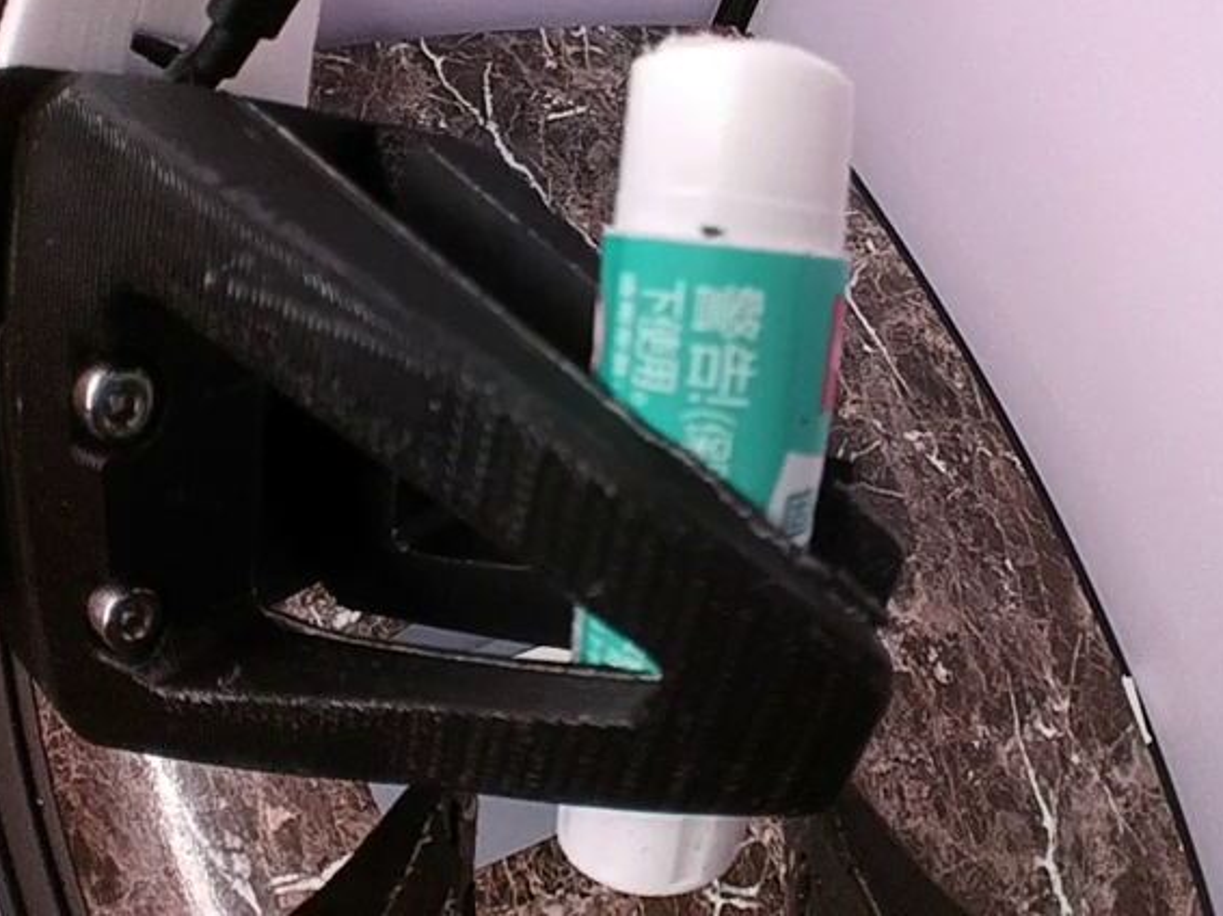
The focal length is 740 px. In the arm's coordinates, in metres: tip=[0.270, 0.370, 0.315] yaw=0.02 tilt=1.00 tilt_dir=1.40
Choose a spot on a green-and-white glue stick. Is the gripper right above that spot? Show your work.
Green-and-white glue stick: at (727, 266)
Spot straight below the gripper: (630, 775)
Gap right in the image ~ -0.012 m (measured parallel to the ground, though from here the point appears right of the landing spot)
Gap up in the image ~ 0.031 m
Image right, in the arm's axes = (cos(yaw), sin(yaw)) = (cos(0.02), sin(0.02)) = (1.000, 0.020)
Image up, in the arm's axes = (-sin(yaw), cos(yaw)) = (-0.020, 1.000)
Move = gap right * image right + gap up * image up = -0.012 * (1.000, 0.020) + 0.031 * (-0.020, 1.000) = (-0.013, 0.031) m
Target = tip + move = (0.270, 0.370) + (-0.013, 0.031) = (0.257, 0.401) m
Distance to move = sqrt((-0.013)**2 + 0.031**2) = 0.034 m
Lined up (within 0.02 m)? 0.034 >= 0.02, so no
